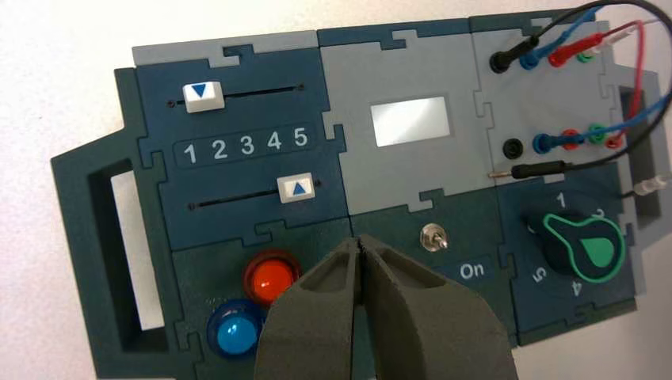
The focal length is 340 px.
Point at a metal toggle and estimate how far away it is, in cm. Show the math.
Location: (433, 236)
Opposite edges: (428, 223), (437, 251)
Apparent span = sqrt((437 - 428)^2 + (251 - 223)^2) = 29 px
True span: about 1.8 cm
Depth = focal length * true span / apparent span = 340 * 1.8 / 29 = 21.1 cm
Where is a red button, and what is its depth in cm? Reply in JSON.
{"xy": [270, 275], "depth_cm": 18.3}
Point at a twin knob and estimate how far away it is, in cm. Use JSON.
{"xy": [200, 92], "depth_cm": 16.8}
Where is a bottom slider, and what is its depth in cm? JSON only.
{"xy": [296, 188], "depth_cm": 17.9}
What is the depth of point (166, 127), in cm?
17.9
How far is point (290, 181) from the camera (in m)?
0.179
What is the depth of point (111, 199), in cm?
19.0
